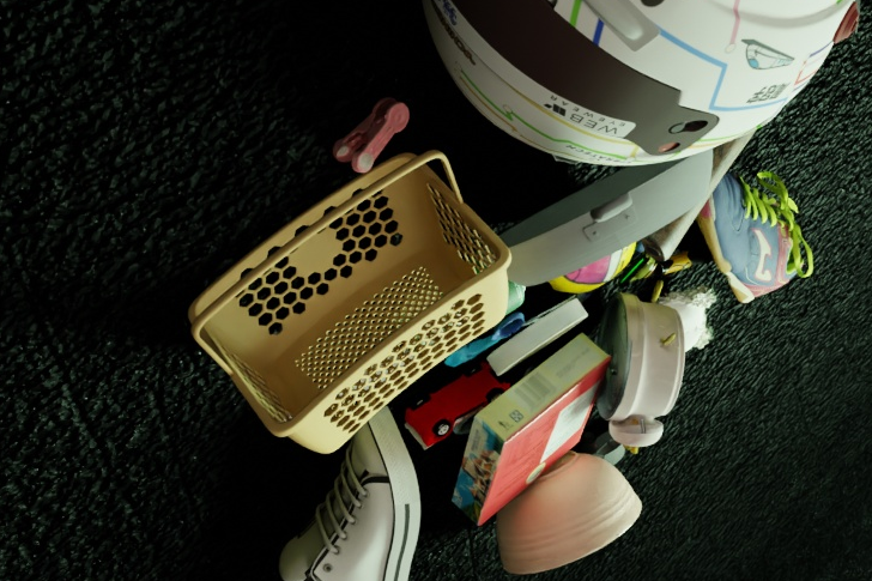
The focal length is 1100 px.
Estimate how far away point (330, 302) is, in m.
0.648
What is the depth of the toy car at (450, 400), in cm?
94.5
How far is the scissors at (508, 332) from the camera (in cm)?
92.5
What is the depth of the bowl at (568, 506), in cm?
108.4
